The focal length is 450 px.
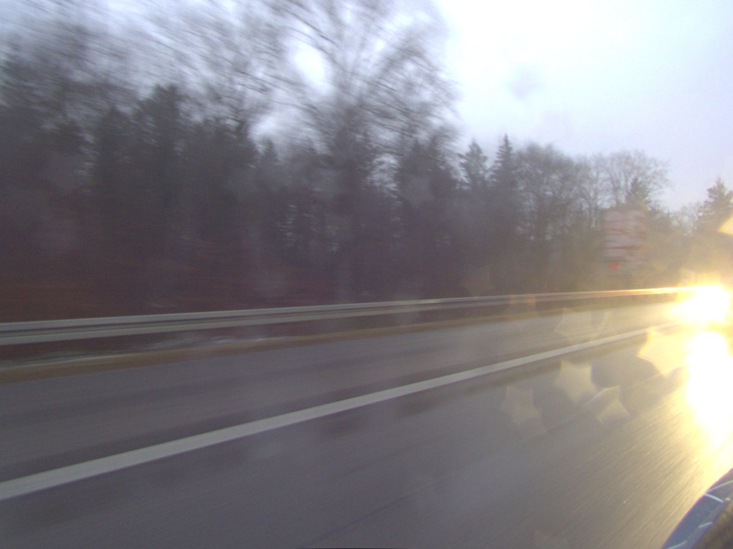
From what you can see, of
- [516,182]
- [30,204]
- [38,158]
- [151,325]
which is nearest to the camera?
[151,325]

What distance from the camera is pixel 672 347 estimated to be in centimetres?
952

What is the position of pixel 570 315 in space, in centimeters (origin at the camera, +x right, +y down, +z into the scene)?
(730, 142, 1654)

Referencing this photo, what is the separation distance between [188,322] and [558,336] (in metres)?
8.35

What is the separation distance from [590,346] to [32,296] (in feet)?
40.9

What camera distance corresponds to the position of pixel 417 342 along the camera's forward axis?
32.0 feet

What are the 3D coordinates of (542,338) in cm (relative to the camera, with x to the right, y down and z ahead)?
(403, 141, 1058)

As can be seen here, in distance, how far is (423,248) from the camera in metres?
22.3

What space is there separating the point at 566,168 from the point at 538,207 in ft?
17.5

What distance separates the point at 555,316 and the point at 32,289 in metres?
15.5

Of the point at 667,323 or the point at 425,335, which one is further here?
the point at 667,323

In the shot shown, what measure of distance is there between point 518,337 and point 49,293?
36.4ft

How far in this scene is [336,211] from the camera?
24104 mm

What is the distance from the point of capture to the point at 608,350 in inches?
359

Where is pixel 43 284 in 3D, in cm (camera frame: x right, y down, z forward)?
(-768, 22, 1059)

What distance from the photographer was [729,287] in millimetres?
13445

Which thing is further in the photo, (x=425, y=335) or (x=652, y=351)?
(x=425, y=335)

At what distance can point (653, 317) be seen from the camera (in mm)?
16034

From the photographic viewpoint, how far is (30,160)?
25.3m

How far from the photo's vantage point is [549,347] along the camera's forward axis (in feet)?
30.5

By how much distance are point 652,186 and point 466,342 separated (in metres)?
74.3

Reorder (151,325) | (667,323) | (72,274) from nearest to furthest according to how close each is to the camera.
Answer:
(151,325) → (72,274) → (667,323)

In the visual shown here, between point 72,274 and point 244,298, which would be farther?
point 244,298
